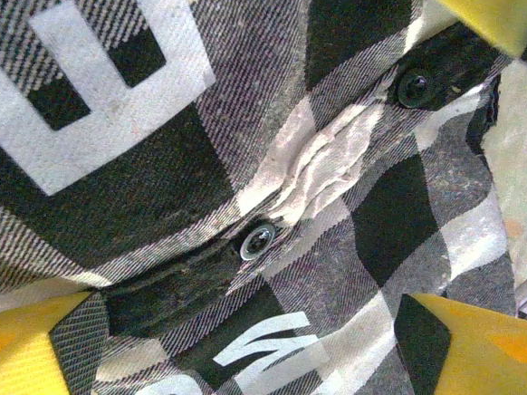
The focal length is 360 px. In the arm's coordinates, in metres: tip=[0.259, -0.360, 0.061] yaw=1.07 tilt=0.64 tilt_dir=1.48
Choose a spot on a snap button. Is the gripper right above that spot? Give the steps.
Snap button: at (256, 239)
Going straight down, the gripper lands at: (236, 276)
Gap right in the picture ≈ 0.005 m
Gap up in the picture ≈ 0.012 m
Picture right, in the arm's axes = (cos(yaw), sin(yaw)) = (cos(1.07), sin(1.07)) = (0.480, 0.877)
Picture up, in the arm's axes = (-sin(yaw), cos(yaw)) = (-0.877, 0.480)
Move = gap right · picture right + gap up · picture up = 0.005 · (0.480, 0.877) + 0.012 · (-0.877, 0.480) = (-0.008, 0.010) m
New position = tip + move = (0.259, -0.360) + (-0.008, 0.010) = (0.251, -0.350) m
Distance to move = √((-0.008)² + 0.010²) = 0.013 m
Lined up (within 0.02 m)? 0.013 < 0.02, so yes
